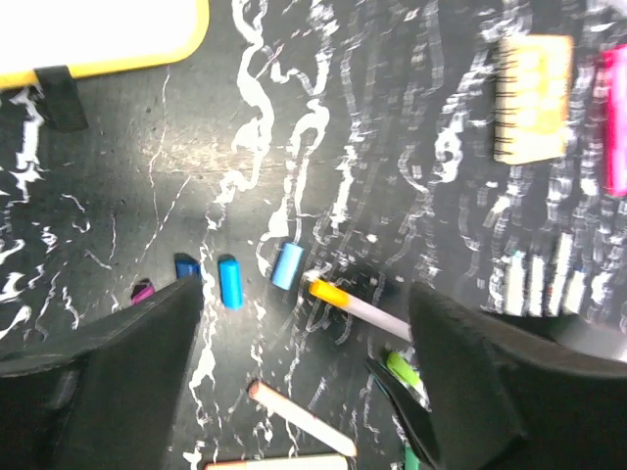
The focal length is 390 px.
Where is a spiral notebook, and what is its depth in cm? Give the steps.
Pixel: (534, 61)
Opposite edges: (528, 162), (536, 35)
Span in pixels = √((536 - 528)² + (162 - 35)²) = 127 px
True span ≈ 10.6 cm
Distance from the camera = focal length × true span / span in pixels = 390 × 10.6 / 127 = 32.6 cm
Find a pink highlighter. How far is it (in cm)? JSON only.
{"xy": [610, 56], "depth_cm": 38.2}
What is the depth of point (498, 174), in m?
0.349
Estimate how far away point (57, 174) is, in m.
0.201
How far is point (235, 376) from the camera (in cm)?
27.3
